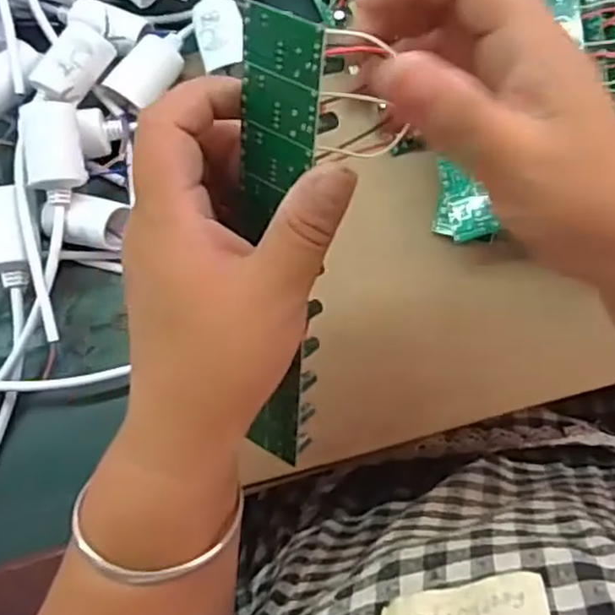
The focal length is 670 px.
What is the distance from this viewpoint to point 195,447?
24.1 centimetres

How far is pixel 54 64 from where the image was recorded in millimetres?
390

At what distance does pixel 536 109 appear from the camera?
0.189 metres

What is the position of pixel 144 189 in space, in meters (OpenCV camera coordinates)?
(-0.051, -0.040, 0.227)

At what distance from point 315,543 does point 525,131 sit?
10.72 inches

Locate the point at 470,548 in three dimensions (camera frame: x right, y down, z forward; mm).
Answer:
(65, 91, 261)

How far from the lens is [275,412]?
1.051 ft

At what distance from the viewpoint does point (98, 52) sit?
39.5 cm

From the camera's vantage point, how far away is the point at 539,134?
18.5cm

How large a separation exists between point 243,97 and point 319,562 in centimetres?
23.9

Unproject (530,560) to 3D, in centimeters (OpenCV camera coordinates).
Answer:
(8.3, 9.0, 24.3)

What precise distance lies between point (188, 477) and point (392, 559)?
8.8cm

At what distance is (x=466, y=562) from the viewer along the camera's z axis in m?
0.254

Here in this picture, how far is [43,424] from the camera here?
41.7 centimetres

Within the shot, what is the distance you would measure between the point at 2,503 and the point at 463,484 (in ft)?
0.831

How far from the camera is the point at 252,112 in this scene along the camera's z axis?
9.21 inches
